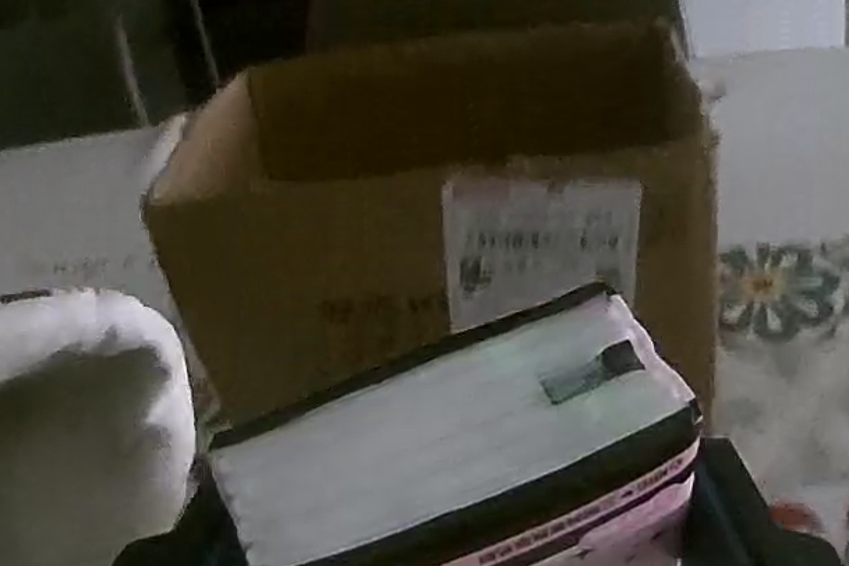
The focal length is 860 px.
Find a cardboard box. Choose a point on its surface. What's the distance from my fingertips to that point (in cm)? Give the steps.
Where the fingertips would meet: at (481, 467), depth ≈ 12.9 cm
Cardboard box: at (303, 218), depth ≈ 33.2 cm
Forward = object depth − fingertip depth = 33.2 − 12.9 = 20.3 cm
Right of the fingertips ≈ -6.8 cm
Down from the fingertips ≈ -4.1 cm
Straight-line distance = √(forward² + right² + down²) = √(20.3² + (-6.8)² + (-4.1)²) = 21.8 cm
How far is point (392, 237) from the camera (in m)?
0.33
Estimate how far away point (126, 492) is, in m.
0.14
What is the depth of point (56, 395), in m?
0.14
